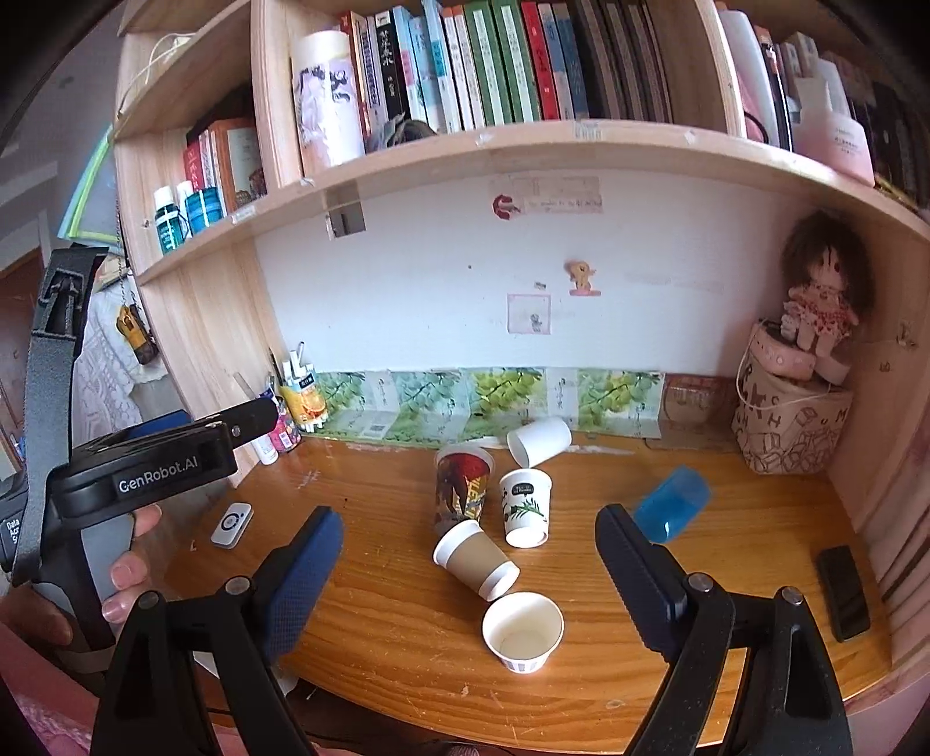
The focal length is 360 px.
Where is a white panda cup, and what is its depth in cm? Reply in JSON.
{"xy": [524, 489], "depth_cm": 44.4}
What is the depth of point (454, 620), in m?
0.366
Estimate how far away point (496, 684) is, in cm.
29.2
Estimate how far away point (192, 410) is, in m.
0.515
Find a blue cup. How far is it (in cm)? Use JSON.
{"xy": [673, 505], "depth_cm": 38.8}
